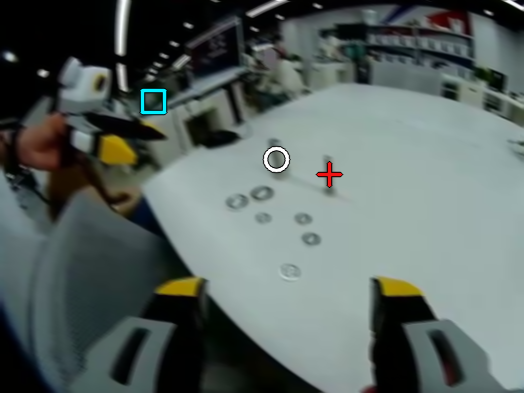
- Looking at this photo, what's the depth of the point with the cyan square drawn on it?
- 387.1 centimeters.
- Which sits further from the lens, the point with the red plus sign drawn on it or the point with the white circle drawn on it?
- The point with the white circle drawn on it.
